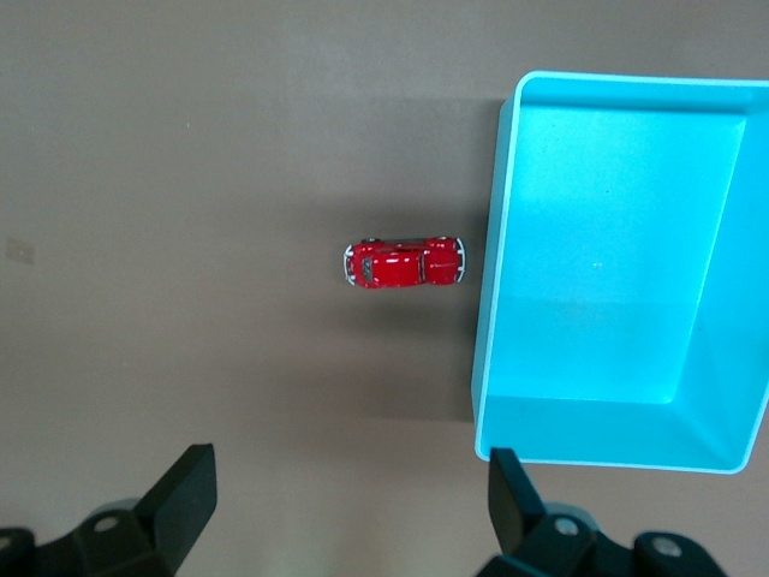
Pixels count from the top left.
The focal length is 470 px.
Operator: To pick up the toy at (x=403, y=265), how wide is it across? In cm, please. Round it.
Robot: 4 centimetres
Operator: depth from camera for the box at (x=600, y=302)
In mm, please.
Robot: 473 millimetres
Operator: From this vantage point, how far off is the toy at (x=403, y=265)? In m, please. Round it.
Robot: 0.43 metres
